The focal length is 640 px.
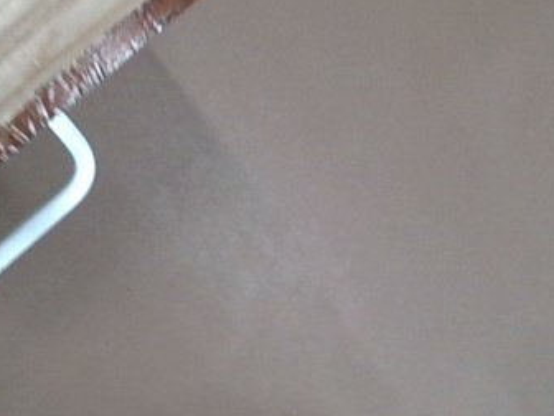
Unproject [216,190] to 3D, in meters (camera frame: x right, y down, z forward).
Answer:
(-0.039, -0.011, 0.410)

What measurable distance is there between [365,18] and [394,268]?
0.576 feet

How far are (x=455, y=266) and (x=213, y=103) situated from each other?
0.741 ft

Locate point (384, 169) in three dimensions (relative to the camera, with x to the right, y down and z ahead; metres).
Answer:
(0.075, -0.027, 0.457)

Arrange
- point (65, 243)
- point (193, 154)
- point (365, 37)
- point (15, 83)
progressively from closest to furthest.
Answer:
point (15, 83)
point (65, 243)
point (193, 154)
point (365, 37)

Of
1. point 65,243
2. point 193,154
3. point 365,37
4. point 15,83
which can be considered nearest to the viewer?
point 15,83

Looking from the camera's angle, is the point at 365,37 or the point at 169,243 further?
the point at 365,37

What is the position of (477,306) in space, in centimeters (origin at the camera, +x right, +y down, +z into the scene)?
(15.5, 7.7, 50.8)

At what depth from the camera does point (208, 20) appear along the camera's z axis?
39.1cm

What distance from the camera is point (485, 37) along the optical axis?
0.47 meters

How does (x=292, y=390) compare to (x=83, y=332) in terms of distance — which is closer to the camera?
(x=83, y=332)

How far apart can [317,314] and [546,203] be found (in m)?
0.21

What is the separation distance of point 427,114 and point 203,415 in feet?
0.86

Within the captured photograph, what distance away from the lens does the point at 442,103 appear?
1.530 feet

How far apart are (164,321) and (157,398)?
0.178 ft

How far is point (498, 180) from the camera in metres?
0.50

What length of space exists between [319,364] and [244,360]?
5.8 centimetres

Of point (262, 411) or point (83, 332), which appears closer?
point (83, 332)

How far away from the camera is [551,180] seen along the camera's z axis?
20.32 inches

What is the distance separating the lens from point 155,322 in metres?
0.41

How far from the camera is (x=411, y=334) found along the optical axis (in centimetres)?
48.8

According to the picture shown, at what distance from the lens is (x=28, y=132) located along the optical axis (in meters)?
0.18

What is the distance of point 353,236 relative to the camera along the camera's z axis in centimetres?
45.6
